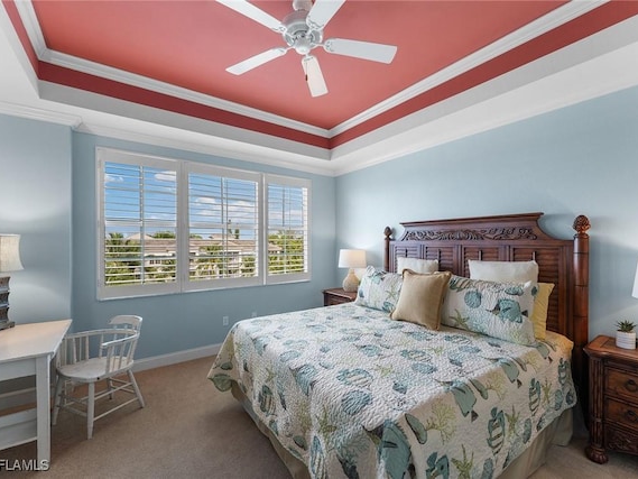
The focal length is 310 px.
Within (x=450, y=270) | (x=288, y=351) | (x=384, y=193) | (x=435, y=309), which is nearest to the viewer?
(x=288, y=351)

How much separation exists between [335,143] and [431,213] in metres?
1.61

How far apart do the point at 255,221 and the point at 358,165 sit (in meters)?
1.64

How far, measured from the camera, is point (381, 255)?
398 cm

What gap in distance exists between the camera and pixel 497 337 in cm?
206

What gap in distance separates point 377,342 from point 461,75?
2.29 m

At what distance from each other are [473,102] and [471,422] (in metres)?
2.30

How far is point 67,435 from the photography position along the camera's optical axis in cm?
223

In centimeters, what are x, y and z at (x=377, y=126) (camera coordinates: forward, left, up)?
(342, -66, 128)

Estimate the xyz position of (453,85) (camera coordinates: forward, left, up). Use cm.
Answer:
(261, -117, 134)

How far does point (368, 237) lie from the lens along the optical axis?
4.21 m

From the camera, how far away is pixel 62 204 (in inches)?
111

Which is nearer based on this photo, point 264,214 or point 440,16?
point 440,16

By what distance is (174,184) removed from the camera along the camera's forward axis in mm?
3532

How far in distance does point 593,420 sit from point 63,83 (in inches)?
179

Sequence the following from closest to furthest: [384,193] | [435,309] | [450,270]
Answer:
[435,309], [450,270], [384,193]

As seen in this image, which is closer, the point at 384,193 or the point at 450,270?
the point at 450,270

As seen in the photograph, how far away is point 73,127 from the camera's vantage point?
2.96 m

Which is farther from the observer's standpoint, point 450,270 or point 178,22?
point 450,270

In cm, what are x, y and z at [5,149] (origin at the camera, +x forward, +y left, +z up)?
(259, 254, 73)

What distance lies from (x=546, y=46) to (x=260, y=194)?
3219mm

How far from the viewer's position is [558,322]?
2276 millimetres

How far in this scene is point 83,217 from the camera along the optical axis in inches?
121
